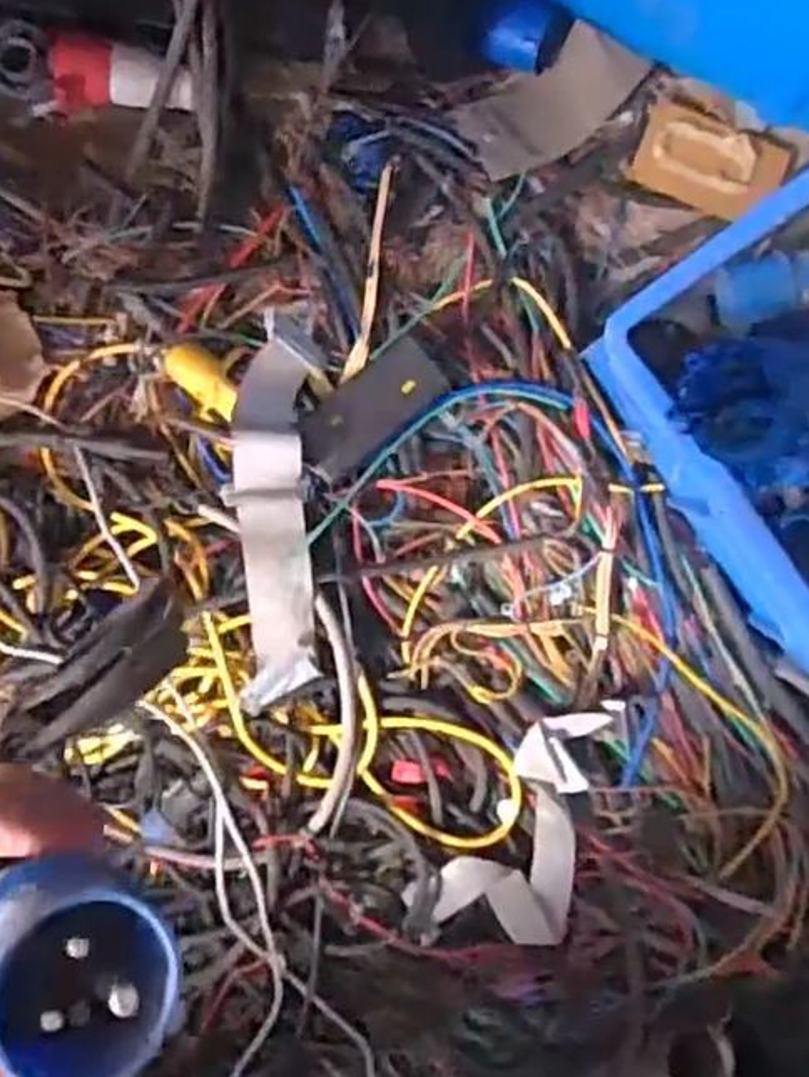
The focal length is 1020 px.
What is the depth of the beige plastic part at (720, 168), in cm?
87.9
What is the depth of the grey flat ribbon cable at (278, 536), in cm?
79.8
